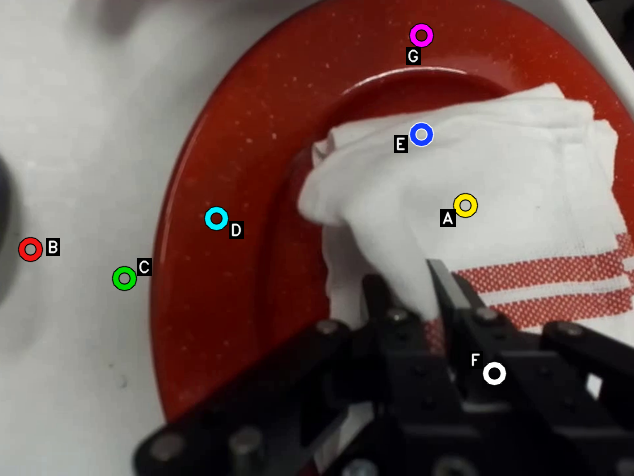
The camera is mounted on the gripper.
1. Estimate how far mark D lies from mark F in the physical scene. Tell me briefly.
roughly 0.099 meters
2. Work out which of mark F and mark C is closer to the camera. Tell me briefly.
Looks like mark F.
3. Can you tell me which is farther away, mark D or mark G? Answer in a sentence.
Mark G is deeper.
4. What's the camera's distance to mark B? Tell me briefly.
Somewhere near 0.159 meters.
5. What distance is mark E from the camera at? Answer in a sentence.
Mark E sits about 0.175 meters away.
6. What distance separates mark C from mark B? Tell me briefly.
Looks like 0.030 meters.
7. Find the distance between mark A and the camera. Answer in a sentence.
I'd estimate 0.173 meters.
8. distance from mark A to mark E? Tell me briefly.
0.030 meters
